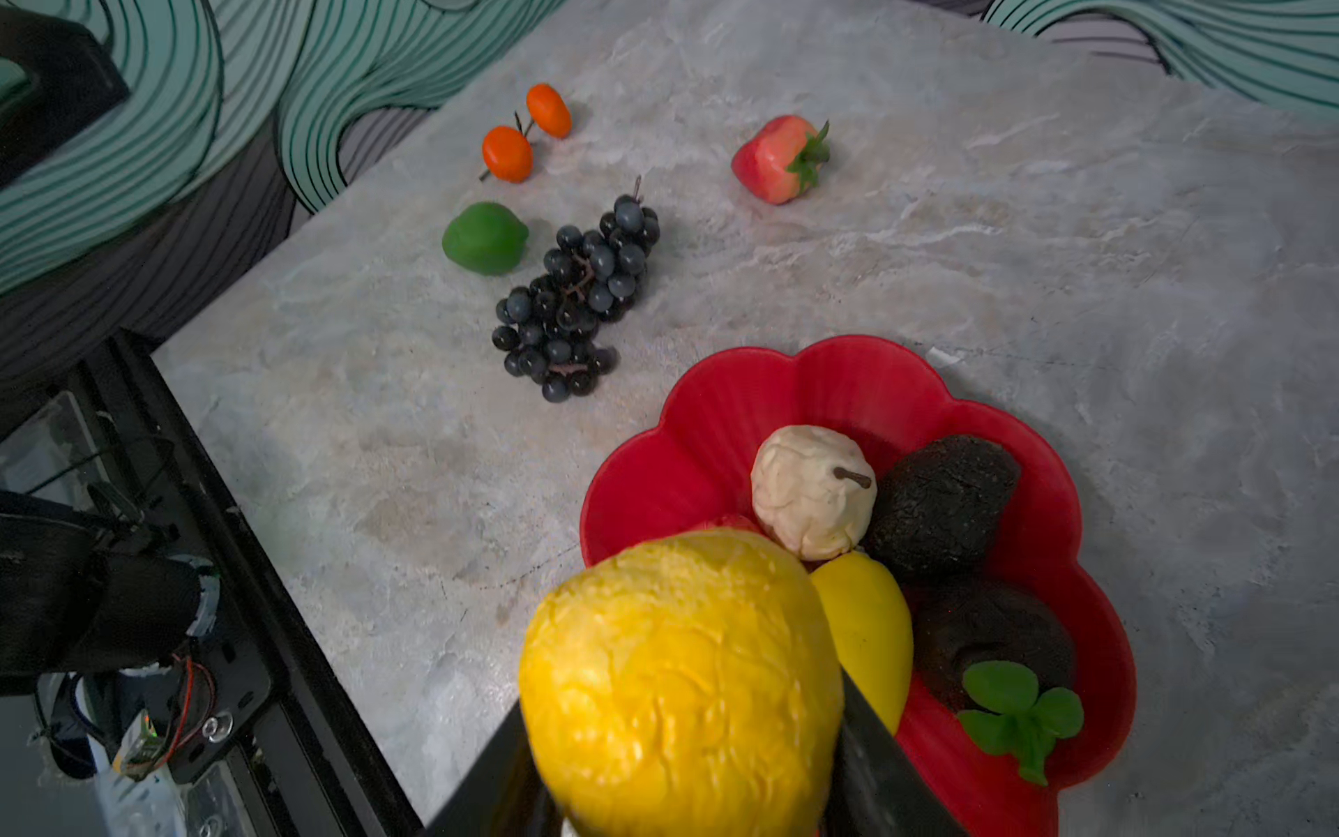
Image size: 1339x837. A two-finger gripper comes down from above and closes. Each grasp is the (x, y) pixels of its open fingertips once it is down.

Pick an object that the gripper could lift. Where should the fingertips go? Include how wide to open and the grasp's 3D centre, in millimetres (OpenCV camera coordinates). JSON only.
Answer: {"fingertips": [[447, 271], [539, 229]], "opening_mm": 85, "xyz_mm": [-161, -131, 402]}

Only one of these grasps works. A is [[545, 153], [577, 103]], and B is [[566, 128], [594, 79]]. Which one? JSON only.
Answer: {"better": "A", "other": "finger_hits_object"}

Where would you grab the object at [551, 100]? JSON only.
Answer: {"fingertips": [[522, 130], [589, 119]]}

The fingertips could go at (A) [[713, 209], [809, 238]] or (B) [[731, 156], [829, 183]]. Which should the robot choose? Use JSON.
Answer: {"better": "B", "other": "misses"}

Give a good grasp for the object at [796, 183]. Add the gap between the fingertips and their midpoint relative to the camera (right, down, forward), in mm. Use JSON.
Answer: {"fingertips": [[725, 172], [834, 170]], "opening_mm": 87, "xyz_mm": [78, -183, 381]}

